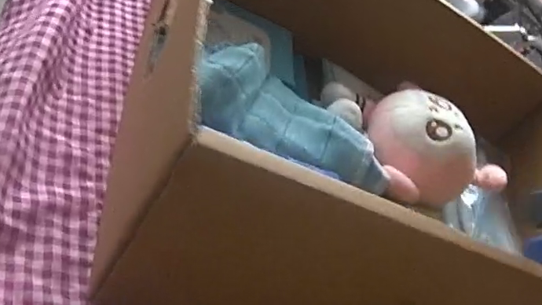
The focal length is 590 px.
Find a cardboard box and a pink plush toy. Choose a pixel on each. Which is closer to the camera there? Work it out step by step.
Cardboard box: at (224, 238), depth ≈ 20.8 cm
Pink plush toy: at (420, 135), depth ≈ 38.7 cm
Compare the depths: 20.8 < 38.7
Closer: cardboard box
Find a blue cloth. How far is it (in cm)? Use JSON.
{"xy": [246, 103], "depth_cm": 34.0}
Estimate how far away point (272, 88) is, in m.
0.371
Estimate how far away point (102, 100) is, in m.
0.305
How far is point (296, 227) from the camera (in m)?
0.209
